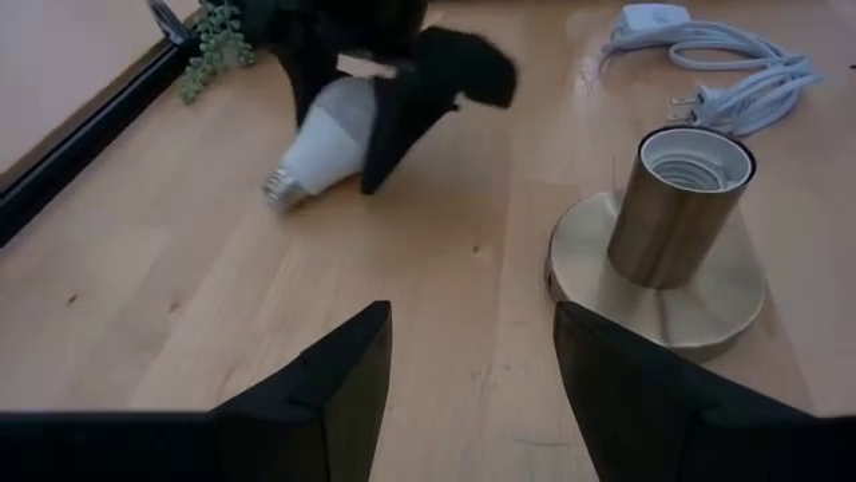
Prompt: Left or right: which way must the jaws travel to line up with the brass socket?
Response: For the brass socket, it's right.

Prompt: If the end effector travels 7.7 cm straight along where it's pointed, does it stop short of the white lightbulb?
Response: Yes

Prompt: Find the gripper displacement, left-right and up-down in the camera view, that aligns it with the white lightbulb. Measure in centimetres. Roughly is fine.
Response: Shift it 8 cm left and 3 cm up.

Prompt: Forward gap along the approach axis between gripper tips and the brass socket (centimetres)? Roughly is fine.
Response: Looks like 6 cm.

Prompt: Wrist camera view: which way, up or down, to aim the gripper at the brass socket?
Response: The gripper should go up.

